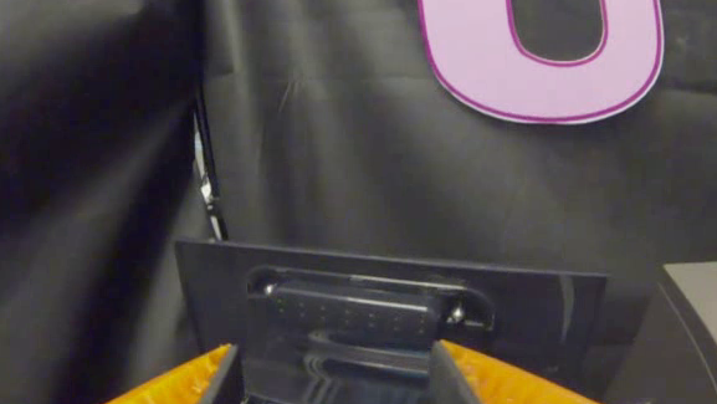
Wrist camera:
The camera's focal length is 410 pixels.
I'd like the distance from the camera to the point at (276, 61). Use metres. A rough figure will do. 0.46
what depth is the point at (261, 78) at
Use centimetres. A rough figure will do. 46
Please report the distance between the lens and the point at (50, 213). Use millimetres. 339
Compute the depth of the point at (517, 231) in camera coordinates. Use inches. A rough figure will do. 18
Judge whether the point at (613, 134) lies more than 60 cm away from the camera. No
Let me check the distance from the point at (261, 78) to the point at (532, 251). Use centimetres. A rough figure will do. 40
